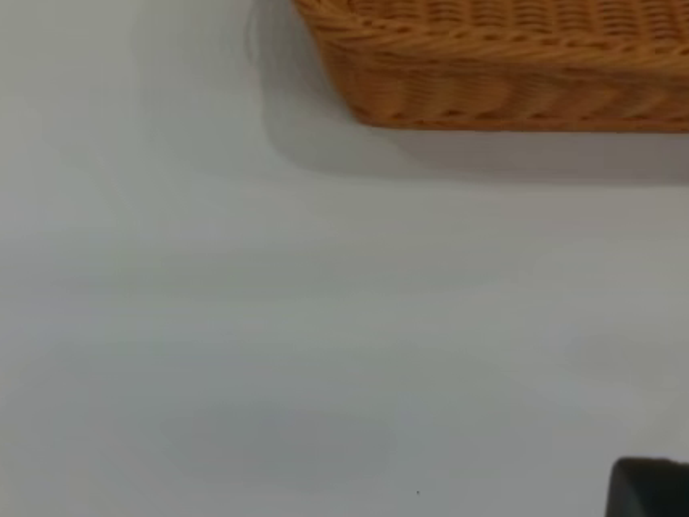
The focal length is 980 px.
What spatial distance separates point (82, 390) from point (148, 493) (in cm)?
5.5

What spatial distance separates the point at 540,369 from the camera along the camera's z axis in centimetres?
44.2

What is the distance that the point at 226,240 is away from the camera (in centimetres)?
46.4

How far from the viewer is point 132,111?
0.501 m

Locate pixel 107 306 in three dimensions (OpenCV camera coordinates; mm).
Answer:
(-107, 22, 440)

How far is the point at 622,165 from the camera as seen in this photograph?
508 millimetres

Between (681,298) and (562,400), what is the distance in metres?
0.081

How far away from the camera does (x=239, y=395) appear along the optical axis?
42.3 centimetres

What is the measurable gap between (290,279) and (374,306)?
0.134ft

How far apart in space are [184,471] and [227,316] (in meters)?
0.075

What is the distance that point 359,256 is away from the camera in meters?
0.466

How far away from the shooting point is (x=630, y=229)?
1.605ft

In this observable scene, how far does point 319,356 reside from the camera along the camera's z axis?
43.6 centimetres

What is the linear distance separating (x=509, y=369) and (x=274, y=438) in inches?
4.33

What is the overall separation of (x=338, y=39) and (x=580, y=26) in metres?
0.192

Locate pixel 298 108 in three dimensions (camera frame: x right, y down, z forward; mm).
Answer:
(-24, -77, 510)

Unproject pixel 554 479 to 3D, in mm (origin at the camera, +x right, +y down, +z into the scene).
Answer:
(88, 93, 415)

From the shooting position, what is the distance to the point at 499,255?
476 millimetres
